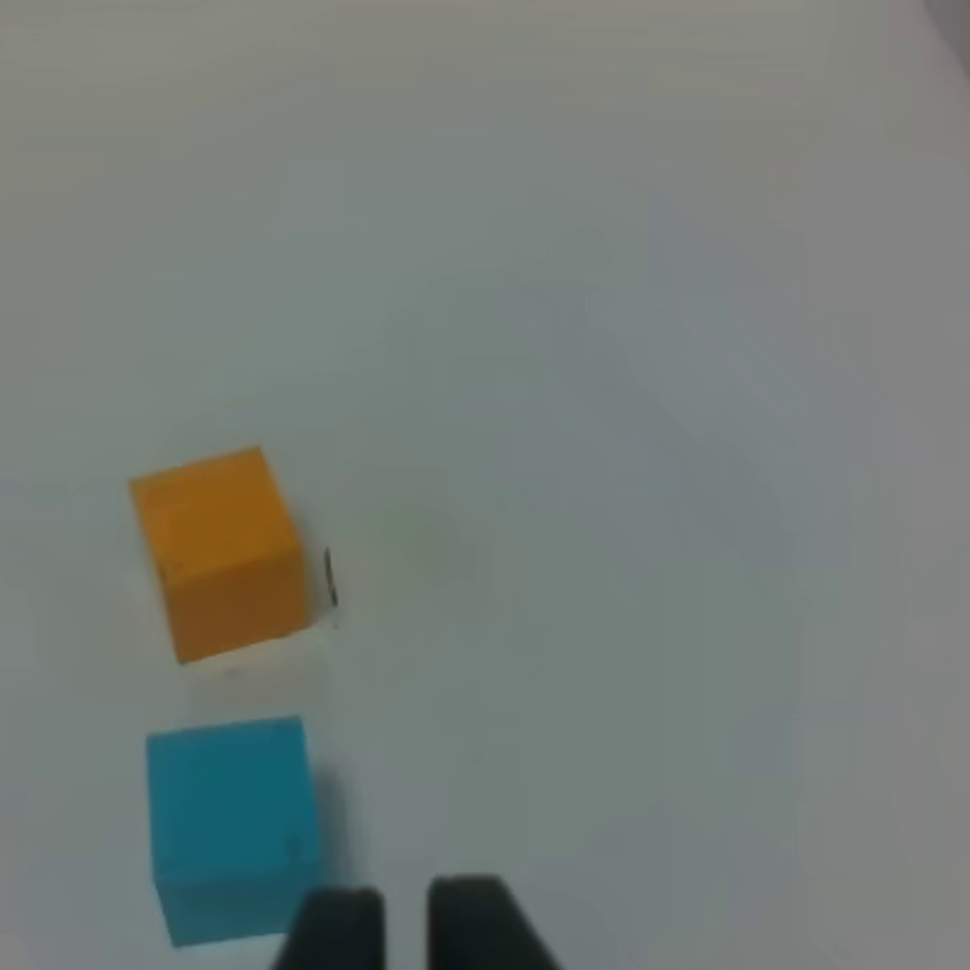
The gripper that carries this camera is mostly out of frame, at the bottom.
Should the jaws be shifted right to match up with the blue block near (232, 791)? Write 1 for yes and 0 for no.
0
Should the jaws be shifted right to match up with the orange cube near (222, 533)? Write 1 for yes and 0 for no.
0
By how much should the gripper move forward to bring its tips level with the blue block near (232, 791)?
21.2 centimeters
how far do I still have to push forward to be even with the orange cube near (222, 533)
27.9 centimeters
